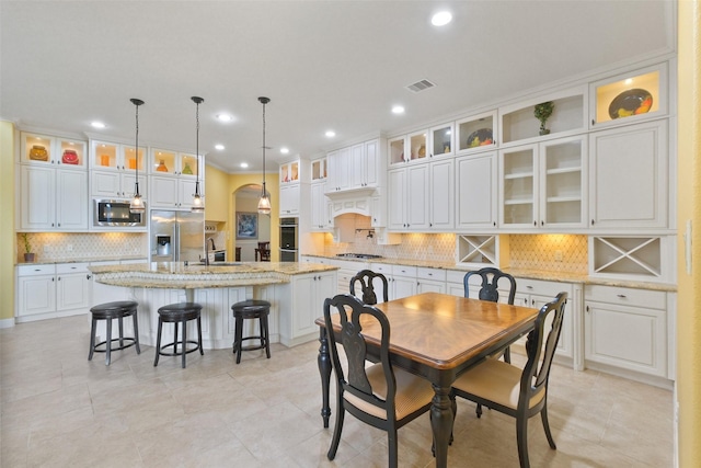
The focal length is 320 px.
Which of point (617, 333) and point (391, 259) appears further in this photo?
point (391, 259)

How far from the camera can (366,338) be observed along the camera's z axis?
1.80m

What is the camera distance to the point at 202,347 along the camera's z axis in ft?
11.6

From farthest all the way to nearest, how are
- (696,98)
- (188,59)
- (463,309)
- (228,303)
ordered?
(228,303) > (188,59) > (463,309) > (696,98)

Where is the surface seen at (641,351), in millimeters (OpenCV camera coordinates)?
(2625, 1058, 2844)

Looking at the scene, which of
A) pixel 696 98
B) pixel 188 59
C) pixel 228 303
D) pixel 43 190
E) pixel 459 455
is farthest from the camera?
pixel 43 190

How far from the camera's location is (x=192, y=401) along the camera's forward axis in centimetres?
258

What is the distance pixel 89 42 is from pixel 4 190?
11.2ft

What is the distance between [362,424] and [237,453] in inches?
33.6

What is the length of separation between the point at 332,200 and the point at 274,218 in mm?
2630

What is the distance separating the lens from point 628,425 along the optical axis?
7.44 ft

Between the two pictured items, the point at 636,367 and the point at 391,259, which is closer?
the point at 636,367

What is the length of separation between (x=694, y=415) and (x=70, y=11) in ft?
12.4

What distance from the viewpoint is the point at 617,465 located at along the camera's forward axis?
6.20 feet

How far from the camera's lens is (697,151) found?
0.64 m

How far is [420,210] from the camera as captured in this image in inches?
188

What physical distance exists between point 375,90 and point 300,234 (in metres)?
3.62

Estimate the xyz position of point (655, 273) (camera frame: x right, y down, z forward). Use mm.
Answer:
(2846, 368, 2939)

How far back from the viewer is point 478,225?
13.5 ft

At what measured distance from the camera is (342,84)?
3.43 metres

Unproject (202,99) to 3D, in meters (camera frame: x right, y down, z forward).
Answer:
(-1.77, -1.61, 3.76)

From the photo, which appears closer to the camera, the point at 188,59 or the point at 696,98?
the point at 696,98

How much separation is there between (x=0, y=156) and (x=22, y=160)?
0.29 m
